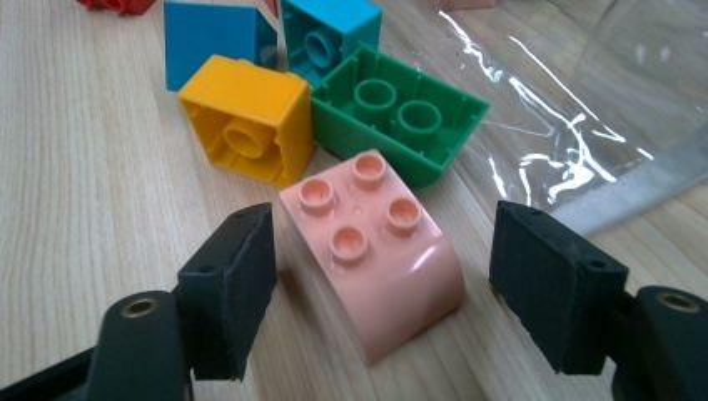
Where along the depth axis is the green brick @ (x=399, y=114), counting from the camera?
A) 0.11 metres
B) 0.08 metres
A
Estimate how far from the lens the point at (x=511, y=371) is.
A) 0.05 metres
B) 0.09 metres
B
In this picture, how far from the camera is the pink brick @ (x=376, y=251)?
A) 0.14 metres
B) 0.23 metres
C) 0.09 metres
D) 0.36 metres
C
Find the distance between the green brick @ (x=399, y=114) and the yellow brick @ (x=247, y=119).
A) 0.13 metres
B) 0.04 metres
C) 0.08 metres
B
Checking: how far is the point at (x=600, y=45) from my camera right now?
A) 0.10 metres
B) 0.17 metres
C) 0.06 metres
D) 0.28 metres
B
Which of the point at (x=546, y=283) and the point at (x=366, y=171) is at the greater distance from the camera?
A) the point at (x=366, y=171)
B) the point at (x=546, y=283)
A
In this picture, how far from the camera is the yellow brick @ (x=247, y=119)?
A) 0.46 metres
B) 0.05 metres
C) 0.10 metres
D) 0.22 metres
C
